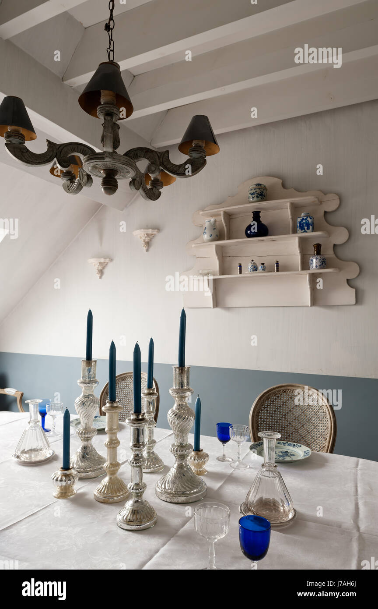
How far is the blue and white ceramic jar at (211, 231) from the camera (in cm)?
273.0
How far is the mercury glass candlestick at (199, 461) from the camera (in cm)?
124.2
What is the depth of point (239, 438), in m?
1.36
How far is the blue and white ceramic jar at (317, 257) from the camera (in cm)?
238.1
